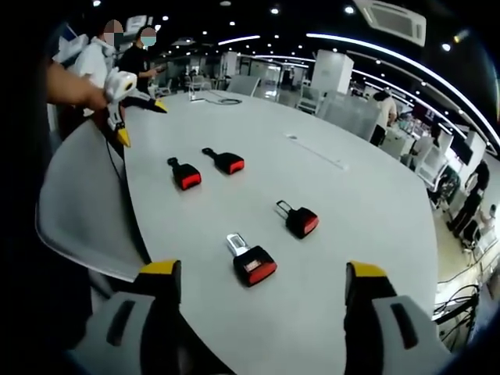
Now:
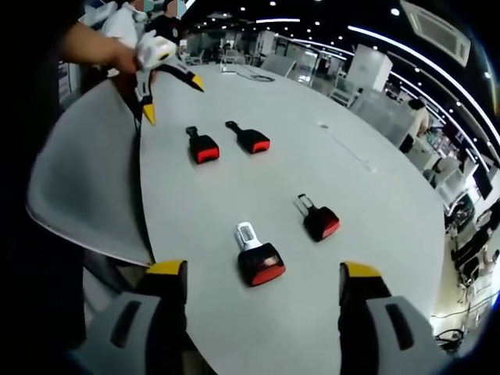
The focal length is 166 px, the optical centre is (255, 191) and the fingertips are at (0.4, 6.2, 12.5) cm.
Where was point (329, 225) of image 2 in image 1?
[308, 222]
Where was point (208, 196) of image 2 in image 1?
[197, 216]
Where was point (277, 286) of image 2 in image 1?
[272, 282]
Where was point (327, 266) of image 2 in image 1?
[315, 258]
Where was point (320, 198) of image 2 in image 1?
[298, 202]
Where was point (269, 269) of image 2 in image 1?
[263, 267]
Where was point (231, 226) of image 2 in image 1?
[222, 239]
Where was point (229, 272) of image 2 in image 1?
[226, 276]
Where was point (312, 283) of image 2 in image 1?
[304, 274]
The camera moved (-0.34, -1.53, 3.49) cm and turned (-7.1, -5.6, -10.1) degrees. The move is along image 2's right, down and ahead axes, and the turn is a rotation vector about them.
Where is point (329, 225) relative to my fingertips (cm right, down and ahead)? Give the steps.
Match in image 1: (308, 222)
Lens distortion: too large to triangulate
Depth ≈ 23.1 cm
Right of the camera ≈ 11.2 cm
Down from the camera ≈ 5.1 cm
Offset = (right, down, depth) - fingertips = (11.2, 5.1, 23.1) - (0.4, 6.2, 12.5) = (10.8, -1.1, 10.6) cm
Between the fingers? no
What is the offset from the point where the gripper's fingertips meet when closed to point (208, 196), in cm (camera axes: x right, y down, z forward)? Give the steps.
Match in image 1: (197, 216)
Lens distortion: too large to triangulate
Depth ≈ 26.4 cm
Right of the camera ≈ -7.6 cm
Down from the camera ≈ 0.7 cm
Offset = (right, down, depth) - fingertips = (-7.6, 0.7, 26.4) - (0.4, 6.2, 12.5) = (-8.0, -5.5, 13.9) cm
Between the fingers? no
